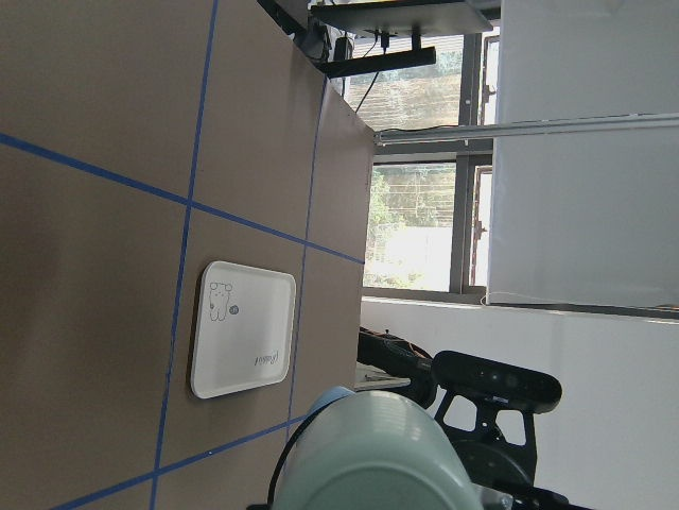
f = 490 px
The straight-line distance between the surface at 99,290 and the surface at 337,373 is 0.815 metres.
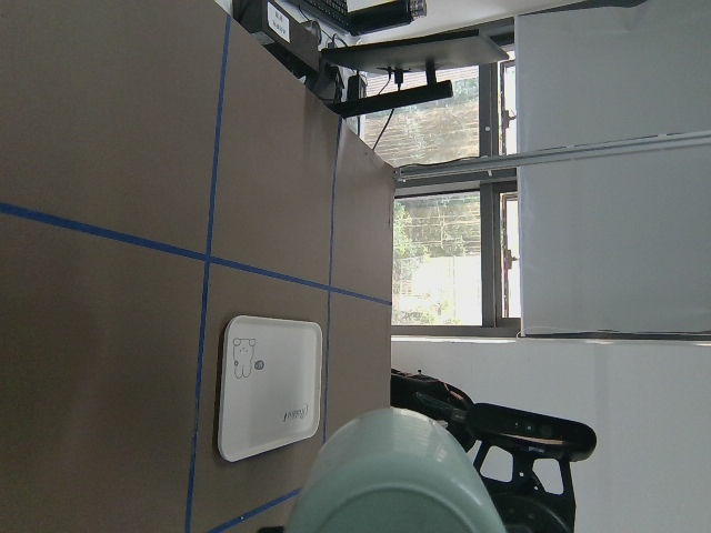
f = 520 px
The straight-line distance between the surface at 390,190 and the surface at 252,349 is 0.773 metres.
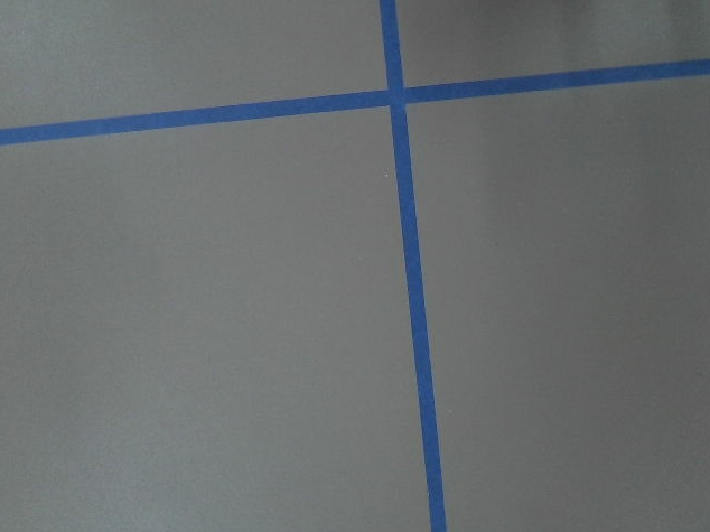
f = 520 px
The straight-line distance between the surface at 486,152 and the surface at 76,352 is 0.296 metres.
